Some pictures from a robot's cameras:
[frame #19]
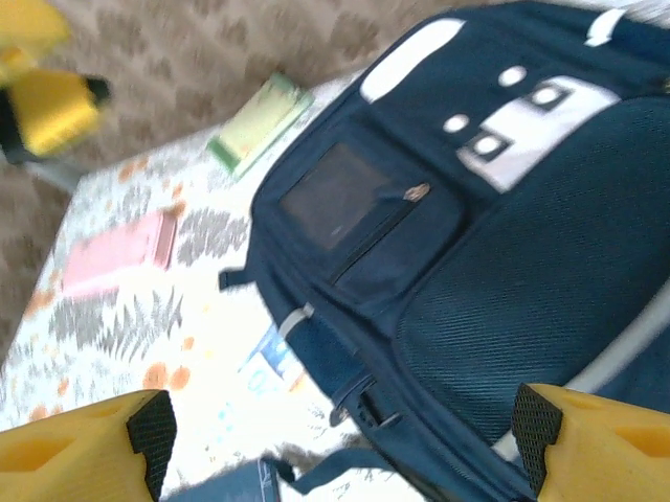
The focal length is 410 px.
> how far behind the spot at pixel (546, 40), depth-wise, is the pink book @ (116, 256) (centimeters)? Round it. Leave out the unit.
22
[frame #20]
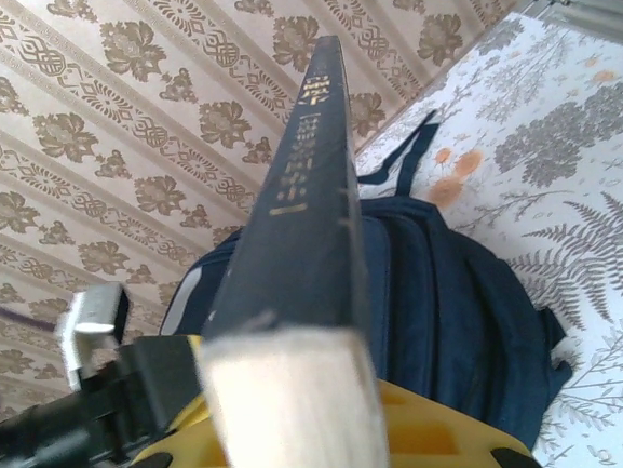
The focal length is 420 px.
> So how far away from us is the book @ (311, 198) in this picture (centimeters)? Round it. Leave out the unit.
6
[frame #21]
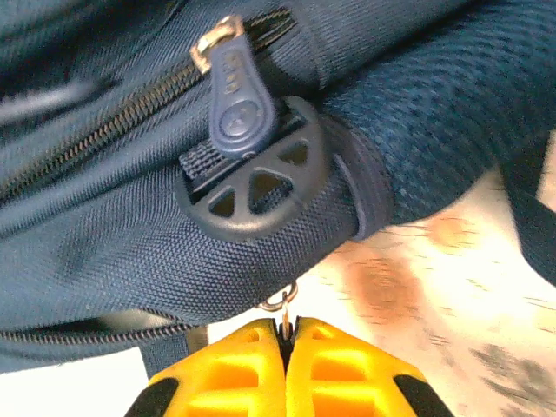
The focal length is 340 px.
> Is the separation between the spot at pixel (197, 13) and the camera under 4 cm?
No.
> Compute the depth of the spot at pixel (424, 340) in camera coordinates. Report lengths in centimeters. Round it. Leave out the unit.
13
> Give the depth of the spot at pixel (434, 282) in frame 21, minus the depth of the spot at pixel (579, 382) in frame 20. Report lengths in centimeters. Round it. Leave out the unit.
-14
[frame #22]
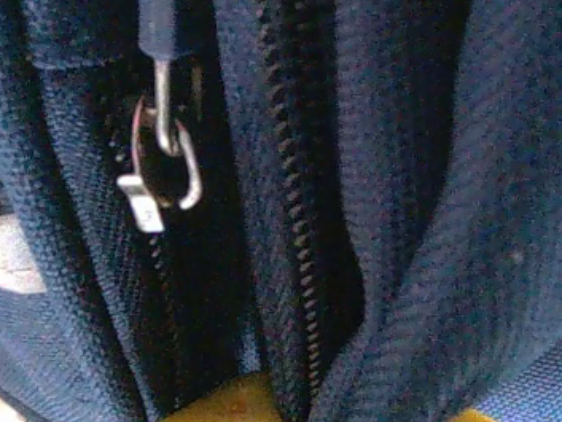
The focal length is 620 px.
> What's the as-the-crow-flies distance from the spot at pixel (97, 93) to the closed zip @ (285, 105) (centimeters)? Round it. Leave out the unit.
2
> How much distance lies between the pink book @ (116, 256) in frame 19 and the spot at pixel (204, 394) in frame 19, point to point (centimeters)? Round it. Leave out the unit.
25
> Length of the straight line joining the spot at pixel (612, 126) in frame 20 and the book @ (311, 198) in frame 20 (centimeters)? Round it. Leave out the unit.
40
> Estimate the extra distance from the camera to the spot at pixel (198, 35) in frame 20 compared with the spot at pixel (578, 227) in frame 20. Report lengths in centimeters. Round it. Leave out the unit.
17
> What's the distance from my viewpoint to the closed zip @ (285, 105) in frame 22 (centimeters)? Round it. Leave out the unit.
6
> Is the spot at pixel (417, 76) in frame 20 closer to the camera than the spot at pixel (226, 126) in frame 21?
No.
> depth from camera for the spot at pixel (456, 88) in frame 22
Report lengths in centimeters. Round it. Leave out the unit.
6
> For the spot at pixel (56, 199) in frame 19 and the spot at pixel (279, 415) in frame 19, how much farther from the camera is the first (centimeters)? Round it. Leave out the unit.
43
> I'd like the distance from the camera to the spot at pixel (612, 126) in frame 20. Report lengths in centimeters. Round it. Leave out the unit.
36
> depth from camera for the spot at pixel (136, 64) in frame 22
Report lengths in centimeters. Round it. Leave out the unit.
7
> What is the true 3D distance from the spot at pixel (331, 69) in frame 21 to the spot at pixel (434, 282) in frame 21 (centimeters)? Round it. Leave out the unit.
10
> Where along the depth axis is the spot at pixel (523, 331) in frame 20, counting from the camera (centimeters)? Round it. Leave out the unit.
28
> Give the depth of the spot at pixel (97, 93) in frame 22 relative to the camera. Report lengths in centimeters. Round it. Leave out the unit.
7
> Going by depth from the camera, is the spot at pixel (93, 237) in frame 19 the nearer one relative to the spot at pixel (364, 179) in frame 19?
No.
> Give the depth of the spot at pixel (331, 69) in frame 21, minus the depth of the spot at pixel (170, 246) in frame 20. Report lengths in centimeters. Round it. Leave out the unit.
-58
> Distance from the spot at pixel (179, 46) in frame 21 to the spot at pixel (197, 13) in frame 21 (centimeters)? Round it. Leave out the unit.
1
